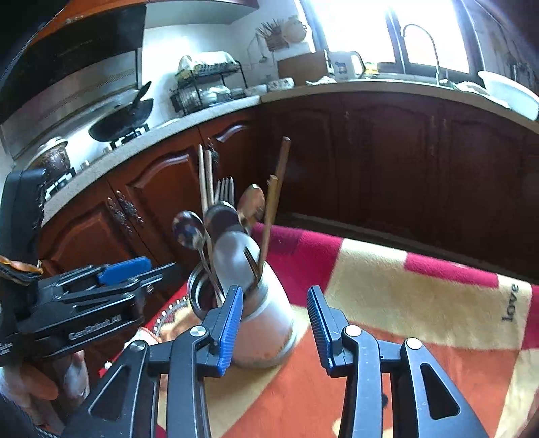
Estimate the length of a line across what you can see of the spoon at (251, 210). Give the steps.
Real span ≈ 4.1 cm
Edge pixels: (251, 184), (251, 226)
Span in pixels = 226 − 184 = 42 px
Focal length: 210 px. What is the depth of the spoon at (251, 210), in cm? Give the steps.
Depth = focal length × real span ÷ span in pixels = 210 × 4.1 ÷ 42 = 20.5 cm
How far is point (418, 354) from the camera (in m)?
0.055
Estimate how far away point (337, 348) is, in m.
0.070
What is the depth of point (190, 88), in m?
0.979
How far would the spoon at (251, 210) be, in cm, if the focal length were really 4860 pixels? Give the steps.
Depth = focal length × real span ÷ span in pixels = 4860 × 4.1 ÷ 42 = 474.4 cm
